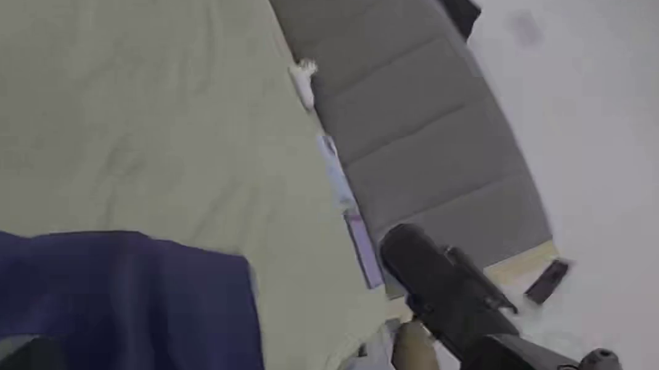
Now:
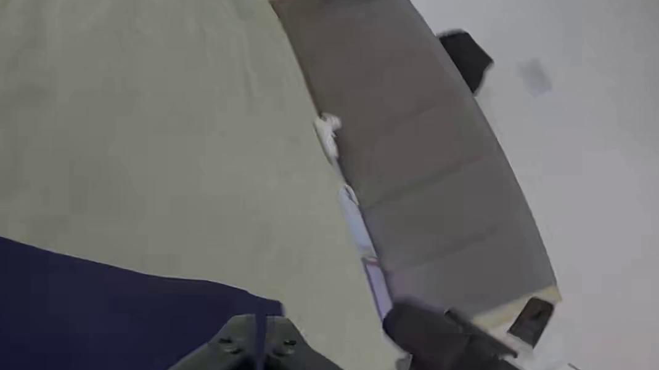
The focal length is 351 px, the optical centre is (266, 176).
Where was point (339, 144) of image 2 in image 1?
[316, 90]
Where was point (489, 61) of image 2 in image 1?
[477, 12]
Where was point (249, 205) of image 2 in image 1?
[209, 156]
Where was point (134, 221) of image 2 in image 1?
[63, 176]
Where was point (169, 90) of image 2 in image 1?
[114, 32]
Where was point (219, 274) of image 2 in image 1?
[169, 233]
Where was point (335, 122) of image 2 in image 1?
[312, 68]
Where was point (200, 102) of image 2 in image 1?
[152, 45]
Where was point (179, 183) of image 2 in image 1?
[121, 131]
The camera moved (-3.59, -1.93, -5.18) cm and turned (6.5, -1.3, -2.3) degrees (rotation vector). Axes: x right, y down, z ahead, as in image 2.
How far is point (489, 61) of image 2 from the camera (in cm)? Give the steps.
Same point in image 1: (477, 12)
Lens distortion: too large to triangulate
Depth by eye ≈ 162.3 cm
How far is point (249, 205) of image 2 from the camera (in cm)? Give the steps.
Same point in image 1: (209, 156)
Lens distortion: small
Corrected for the turn = (209, 156) rotated by (-6.5, 1.3, 2.3) degrees = (217, 194)
Disparity in x = 217 - 249 = -32 px
Pixels from centre = 217 - 266 = -49 px
Depth = (focal length × move right - pixels from centre × move ahead) / disparity = (351 × (-3.59) - (-49) × (-5.18)) / (-32) = (-1260.09 - 253.82) / (-32) = -1513.91 / (-32) = 47.3 cm
